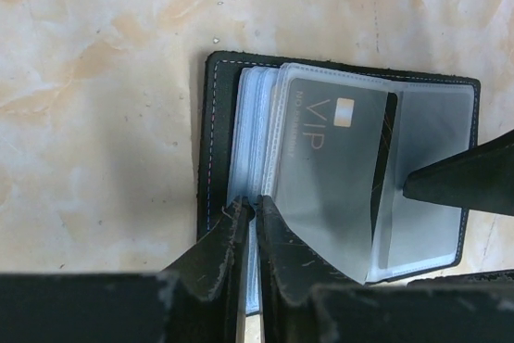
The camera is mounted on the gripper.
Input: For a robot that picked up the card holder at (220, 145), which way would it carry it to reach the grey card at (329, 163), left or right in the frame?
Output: right
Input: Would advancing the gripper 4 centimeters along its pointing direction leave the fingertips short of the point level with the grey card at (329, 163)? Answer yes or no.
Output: no
